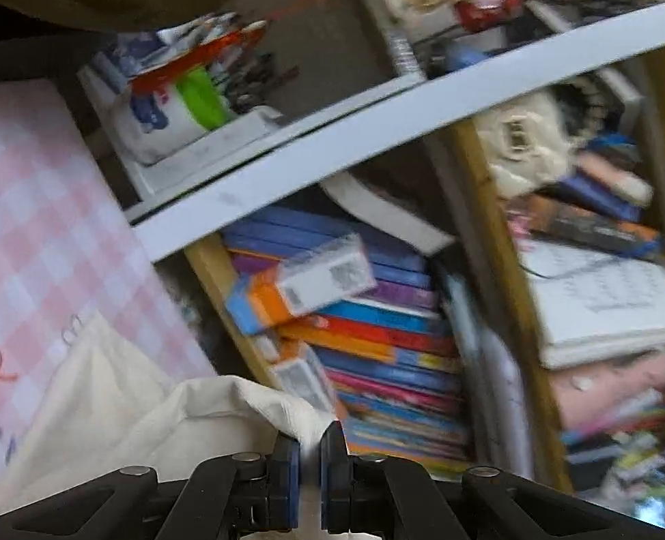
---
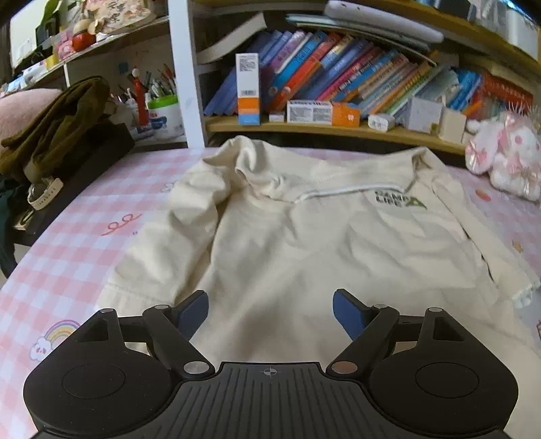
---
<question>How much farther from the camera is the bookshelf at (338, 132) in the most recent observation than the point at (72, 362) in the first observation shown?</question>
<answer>14.3 cm</answer>
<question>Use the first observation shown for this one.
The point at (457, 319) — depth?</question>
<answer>55.0 cm</answer>
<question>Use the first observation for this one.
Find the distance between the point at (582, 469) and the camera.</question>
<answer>56.7 cm</answer>
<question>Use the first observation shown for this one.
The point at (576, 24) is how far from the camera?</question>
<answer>43.6 cm</answer>
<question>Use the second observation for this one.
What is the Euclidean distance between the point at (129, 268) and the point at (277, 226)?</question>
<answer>15.8 cm</answer>
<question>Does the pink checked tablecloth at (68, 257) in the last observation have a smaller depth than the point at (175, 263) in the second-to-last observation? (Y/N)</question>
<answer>Y</answer>
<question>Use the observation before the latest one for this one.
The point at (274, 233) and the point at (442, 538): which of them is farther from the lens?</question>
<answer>The point at (274, 233)</answer>
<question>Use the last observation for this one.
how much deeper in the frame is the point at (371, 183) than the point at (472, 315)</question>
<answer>15.5 cm</answer>
